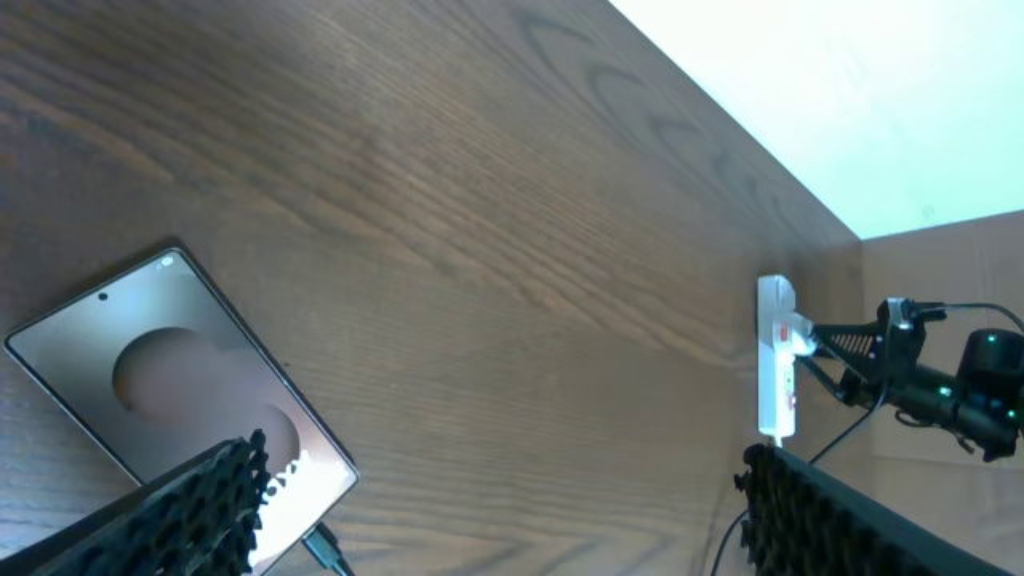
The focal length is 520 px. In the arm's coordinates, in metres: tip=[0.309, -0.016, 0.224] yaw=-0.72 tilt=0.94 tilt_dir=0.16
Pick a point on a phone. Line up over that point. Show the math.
Phone: at (148, 359)
Where the gripper would land: (218, 424)
Gap right in the picture ≈ -0.035 m
Gap up in the picture ≈ 0.031 m
Picture right, in the arm's axes = (cos(yaw), sin(yaw)) = (cos(-0.72), sin(-0.72)) = (0.752, -0.659)
Picture up, in the arm's axes = (-sin(yaw), cos(yaw)) = (0.659, 0.752)
Move = gap right × picture right + gap up × picture up = -0.035 × (0.752, -0.659) + 0.031 × (0.659, 0.752) = (-0.006, 0.046) m
Target = tip + move = (0.309, -0.016) + (-0.006, 0.046) = (0.303, 0.030) m
Distance to move = √((-0.006)² + 0.046²) = 0.046 m
Already lined up (within 0.02 m)? 0.046 ≥ 0.02, so no
